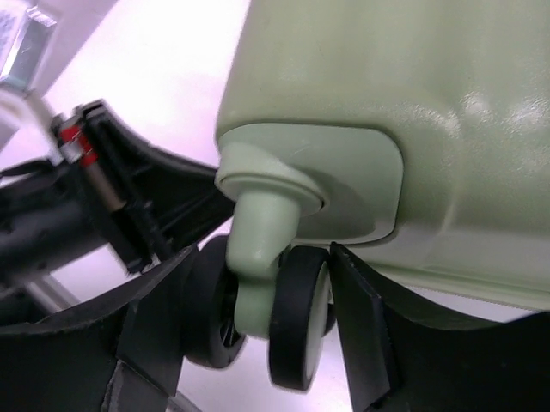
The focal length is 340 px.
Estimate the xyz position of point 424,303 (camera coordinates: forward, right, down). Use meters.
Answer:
(0.084, 0.037, 0.024)

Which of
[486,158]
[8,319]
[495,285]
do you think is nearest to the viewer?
[486,158]

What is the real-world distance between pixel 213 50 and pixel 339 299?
441 mm

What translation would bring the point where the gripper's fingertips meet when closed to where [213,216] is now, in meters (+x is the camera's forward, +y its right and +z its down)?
(0.082, -0.038, -0.014)

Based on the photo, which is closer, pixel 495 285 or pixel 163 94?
pixel 495 285

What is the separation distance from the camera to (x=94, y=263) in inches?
16.07

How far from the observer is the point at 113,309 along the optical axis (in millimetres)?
80

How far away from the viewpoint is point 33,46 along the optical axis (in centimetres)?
16.0

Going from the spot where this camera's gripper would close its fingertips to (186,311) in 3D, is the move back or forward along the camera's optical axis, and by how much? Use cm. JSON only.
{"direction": "back", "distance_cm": 2.7}

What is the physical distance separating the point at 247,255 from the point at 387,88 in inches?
2.99

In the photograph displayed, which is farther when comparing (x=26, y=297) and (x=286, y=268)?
(x=26, y=297)

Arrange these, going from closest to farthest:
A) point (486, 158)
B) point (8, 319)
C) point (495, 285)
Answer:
point (486, 158)
point (495, 285)
point (8, 319)

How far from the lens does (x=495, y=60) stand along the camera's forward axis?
0.110 metres

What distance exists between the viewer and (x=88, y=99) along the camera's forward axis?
50.7cm

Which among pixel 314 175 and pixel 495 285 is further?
pixel 495 285

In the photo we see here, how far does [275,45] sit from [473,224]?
0.098 m

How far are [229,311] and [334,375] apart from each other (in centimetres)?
20.9

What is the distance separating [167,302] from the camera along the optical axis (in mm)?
107

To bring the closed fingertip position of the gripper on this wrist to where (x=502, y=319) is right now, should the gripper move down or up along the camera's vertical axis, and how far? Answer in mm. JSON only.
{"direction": "down", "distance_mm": 73}

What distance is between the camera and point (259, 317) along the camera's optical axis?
0.420ft

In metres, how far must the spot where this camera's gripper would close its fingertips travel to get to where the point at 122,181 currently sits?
0.096

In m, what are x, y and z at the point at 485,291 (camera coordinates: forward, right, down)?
(0.166, 0.104, 0.041)

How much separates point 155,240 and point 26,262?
0.069m

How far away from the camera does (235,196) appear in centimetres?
14.4

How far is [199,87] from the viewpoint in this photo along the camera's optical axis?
45.7 centimetres

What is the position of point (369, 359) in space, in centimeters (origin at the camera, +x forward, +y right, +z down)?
(9.2, 2.5, 4.1)

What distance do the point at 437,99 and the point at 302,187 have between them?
5.4cm
